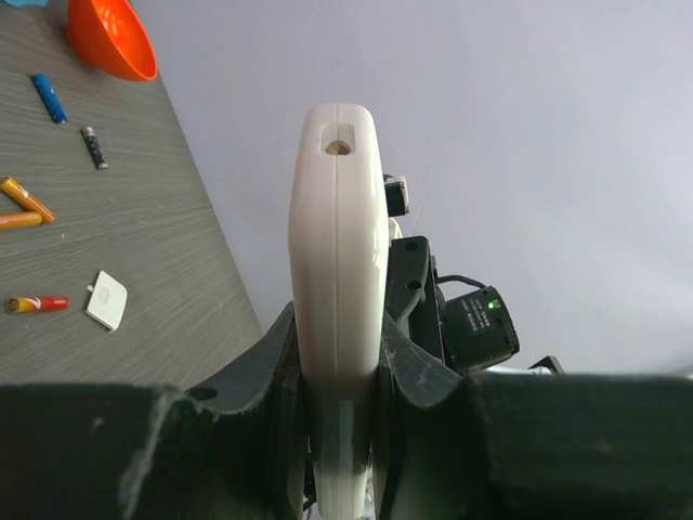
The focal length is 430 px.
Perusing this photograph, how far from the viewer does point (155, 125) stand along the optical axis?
0.601 m

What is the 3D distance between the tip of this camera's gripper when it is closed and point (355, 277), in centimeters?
7.7

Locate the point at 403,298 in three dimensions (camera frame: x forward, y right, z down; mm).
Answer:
(226, 30, 19)

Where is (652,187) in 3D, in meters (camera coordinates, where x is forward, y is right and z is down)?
(0.726, 0.527, -0.128)

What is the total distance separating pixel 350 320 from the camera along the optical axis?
79mm

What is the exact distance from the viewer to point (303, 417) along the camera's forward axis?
0.105 metres

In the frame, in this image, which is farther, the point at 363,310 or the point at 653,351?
the point at 653,351

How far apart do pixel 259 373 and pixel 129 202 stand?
0.443 metres

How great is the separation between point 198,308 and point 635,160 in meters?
0.743

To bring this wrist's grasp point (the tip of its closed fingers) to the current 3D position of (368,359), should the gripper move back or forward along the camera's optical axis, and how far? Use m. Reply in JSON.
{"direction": "back", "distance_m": 0.063}

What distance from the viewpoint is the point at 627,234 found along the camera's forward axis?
0.741 meters

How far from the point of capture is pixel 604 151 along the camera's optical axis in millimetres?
718

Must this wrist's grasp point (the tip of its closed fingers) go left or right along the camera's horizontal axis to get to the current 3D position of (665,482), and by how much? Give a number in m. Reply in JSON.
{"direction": "right", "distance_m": 0.026}

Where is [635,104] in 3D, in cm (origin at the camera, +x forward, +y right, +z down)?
(70.4, 48.2, -26.4)

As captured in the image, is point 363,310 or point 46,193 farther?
point 46,193

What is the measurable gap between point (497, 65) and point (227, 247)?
0.545 m

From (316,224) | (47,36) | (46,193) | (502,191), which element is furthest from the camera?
(502,191)

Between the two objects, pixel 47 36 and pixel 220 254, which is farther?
pixel 220 254

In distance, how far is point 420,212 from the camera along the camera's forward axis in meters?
0.745

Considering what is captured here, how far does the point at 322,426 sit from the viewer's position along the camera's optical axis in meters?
0.097

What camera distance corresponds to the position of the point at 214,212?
74.6cm

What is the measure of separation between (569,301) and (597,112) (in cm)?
32.9

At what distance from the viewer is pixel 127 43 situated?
0.505 meters

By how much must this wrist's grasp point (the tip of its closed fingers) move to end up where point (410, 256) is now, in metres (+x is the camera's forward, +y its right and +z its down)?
(0.104, 0.041, -0.022)

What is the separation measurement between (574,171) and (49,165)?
2.448 ft

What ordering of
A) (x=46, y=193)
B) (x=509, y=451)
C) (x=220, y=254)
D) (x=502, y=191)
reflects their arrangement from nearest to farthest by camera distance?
(x=509, y=451) < (x=46, y=193) < (x=220, y=254) < (x=502, y=191)

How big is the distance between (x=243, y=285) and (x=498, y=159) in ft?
1.606
